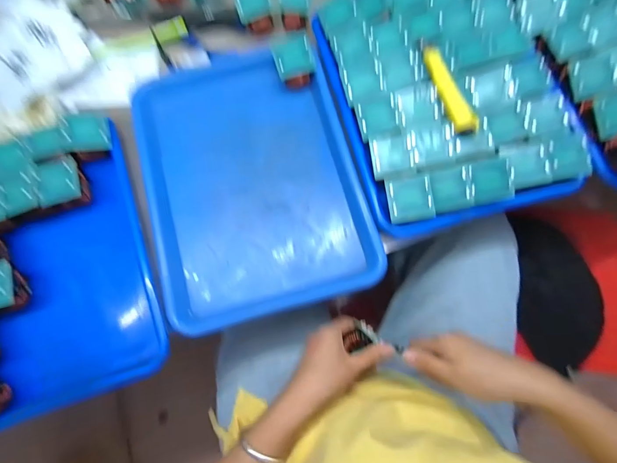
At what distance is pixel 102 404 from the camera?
1074mm

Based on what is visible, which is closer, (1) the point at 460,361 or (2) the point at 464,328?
(1) the point at 460,361

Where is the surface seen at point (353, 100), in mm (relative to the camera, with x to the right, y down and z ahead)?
(53, -154, 405)

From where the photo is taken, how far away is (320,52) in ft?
1.467

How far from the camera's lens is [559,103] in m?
0.390

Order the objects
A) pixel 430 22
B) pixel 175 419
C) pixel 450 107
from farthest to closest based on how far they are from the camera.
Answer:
pixel 175 419, pixel 430 22, pixel 450 107

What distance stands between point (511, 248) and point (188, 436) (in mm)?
1025

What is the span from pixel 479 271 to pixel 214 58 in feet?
1.529

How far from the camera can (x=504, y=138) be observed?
384 millimetres

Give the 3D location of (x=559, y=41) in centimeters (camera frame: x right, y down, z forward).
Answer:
(30.1, -22.8, 41.4)

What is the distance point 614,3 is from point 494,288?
0.376 metres

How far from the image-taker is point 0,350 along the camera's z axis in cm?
39.3

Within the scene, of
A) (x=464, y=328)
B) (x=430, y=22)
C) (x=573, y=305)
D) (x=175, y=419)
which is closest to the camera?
(x=430, y=22)

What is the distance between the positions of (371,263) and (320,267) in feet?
0.193

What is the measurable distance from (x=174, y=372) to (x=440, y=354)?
0.932 metres

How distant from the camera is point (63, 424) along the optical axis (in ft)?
3.503

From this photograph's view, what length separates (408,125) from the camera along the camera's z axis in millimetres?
393

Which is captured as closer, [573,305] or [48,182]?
[48,182]

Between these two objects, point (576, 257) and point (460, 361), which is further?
point (576, 257)

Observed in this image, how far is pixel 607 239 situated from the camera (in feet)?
2.135

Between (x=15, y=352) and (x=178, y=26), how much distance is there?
0.462m

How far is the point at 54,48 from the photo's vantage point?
0.462 m

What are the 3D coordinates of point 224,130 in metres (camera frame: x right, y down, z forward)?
(-0.111, -0.134, 0.457)
